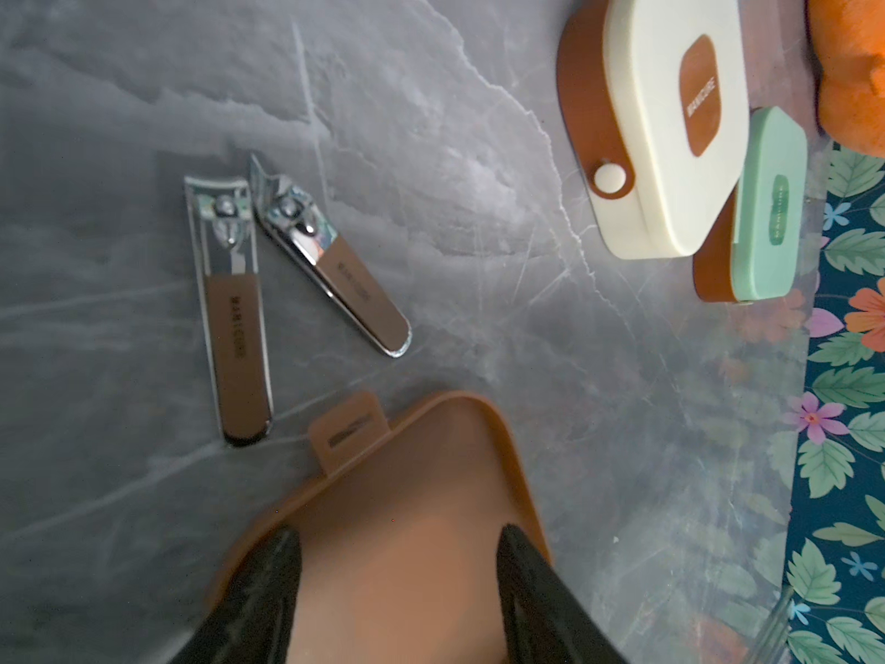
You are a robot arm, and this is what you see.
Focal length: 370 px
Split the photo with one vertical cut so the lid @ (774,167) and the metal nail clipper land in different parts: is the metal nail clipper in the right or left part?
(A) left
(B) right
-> (A)
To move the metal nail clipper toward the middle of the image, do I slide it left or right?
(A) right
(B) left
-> (A)
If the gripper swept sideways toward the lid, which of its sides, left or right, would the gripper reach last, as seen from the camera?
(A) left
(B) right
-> (B)
